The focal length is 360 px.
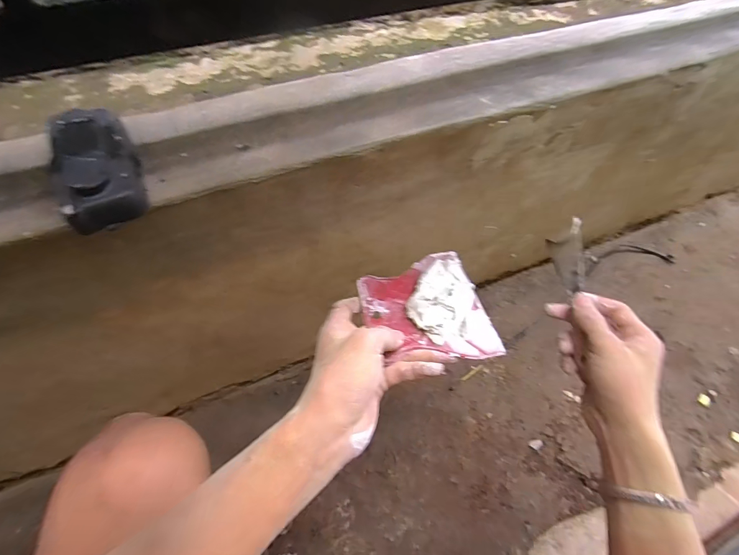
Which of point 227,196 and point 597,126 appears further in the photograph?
point 597,126

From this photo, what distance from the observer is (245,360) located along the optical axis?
567 mm

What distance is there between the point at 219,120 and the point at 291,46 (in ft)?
4.450

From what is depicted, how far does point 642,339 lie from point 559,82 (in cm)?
26.5

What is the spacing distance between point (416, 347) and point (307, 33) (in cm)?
156.7

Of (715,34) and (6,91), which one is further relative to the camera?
(6,91)

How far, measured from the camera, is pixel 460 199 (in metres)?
0.437

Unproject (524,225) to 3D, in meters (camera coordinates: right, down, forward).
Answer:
(0.248, -0.083, 0.581)

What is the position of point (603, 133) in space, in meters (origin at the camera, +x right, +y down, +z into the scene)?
(0.288, -0.177, 0.446)

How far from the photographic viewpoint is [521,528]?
57.5 centimetres

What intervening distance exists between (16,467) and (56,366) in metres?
0.315

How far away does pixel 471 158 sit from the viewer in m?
0.384

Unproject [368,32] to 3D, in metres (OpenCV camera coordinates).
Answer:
(-0.005, -1.024, 1.517)

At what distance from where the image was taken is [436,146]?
34.6cm

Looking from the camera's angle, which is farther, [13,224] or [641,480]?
[641,480]

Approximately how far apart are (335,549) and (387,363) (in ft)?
1.359

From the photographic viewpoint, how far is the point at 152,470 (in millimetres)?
281

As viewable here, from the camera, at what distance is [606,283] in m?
0.830

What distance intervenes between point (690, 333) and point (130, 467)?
101.8cm

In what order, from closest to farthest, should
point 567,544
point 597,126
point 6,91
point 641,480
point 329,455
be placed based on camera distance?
point 329,455, point 641,480, point 597,126, point 567,544, point 6,91

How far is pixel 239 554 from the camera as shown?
0.765 ft

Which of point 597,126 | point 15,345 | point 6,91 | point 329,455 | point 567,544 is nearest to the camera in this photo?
point 329,455

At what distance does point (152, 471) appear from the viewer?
0.280 m
